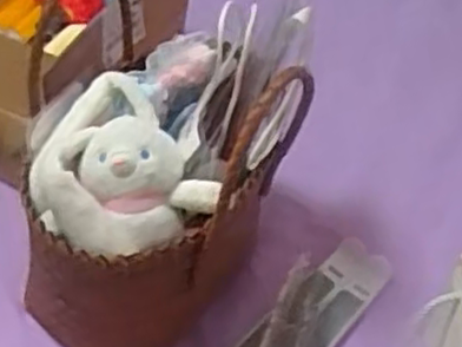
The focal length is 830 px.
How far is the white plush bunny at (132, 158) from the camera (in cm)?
63.9
